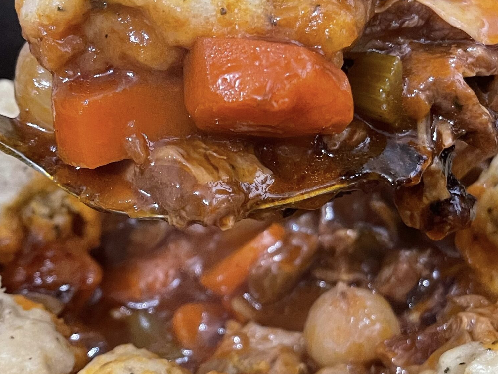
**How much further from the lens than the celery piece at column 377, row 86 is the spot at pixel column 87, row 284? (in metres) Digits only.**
0.044

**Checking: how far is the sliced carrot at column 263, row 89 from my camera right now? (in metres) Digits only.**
0.157

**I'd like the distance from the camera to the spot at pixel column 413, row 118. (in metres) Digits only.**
0.173

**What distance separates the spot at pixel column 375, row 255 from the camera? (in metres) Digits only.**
0.222

